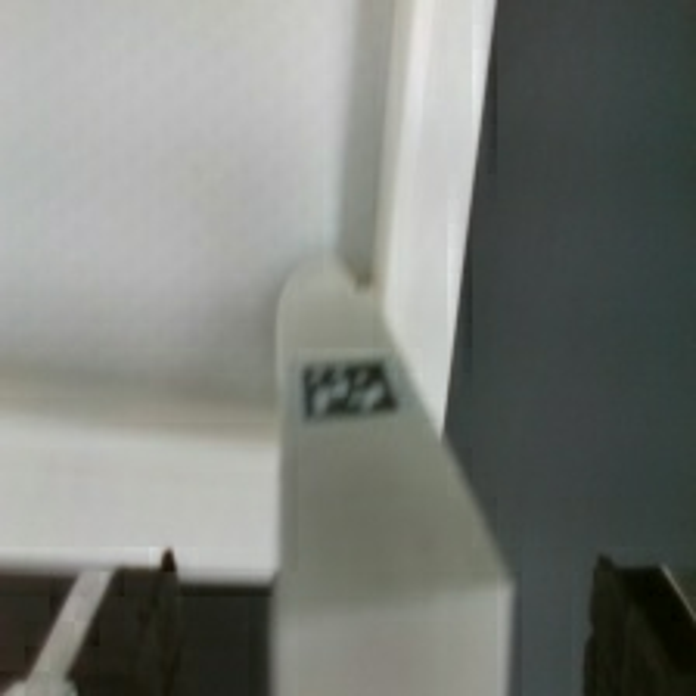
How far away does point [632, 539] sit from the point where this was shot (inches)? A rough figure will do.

9 inches.

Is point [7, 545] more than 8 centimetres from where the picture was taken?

yep

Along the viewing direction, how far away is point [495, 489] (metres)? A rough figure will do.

0.22 metres, roughly.

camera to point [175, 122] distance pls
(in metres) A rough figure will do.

Maybe 0.17 metres.

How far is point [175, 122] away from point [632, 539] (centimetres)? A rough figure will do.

They're about 23 centimetres apart.

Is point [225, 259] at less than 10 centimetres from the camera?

nope

